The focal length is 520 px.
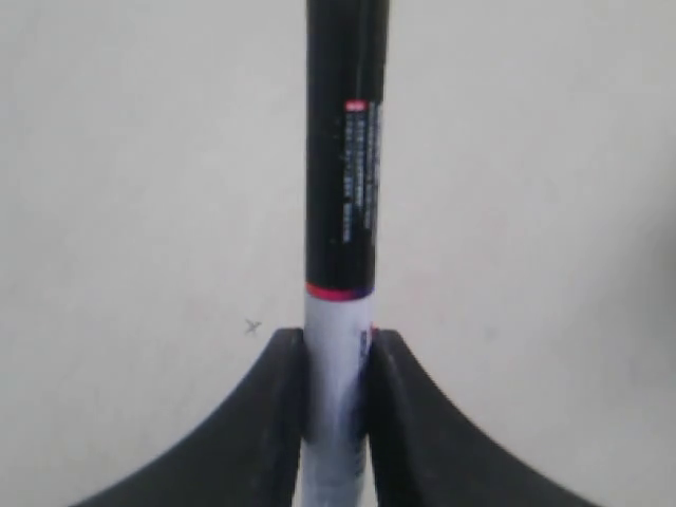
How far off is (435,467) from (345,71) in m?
0.06

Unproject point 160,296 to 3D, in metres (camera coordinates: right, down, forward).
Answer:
(-0.083, 0.031, 0.247)

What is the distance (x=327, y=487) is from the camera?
10.6 centimetres

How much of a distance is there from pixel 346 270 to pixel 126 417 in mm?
209

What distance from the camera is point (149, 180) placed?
0.806 feet

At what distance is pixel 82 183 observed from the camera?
25.5cm

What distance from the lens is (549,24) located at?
0.20m

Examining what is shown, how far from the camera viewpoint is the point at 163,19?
9.39 inches

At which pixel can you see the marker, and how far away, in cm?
[342, 157], 8.7 cm

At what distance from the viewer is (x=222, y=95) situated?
0.766 feet

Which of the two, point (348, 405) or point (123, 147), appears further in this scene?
point (123, 147)

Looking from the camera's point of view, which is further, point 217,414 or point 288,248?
point 288,248

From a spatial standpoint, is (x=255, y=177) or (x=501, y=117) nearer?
(x=501, y=117)

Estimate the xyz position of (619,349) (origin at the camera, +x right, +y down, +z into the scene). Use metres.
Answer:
(0.107, 0.045, 0.199)

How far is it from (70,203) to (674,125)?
26.2cm

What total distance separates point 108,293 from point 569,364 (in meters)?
0.21

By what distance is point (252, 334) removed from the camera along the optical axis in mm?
236

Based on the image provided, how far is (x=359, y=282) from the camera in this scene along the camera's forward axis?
0.10 m
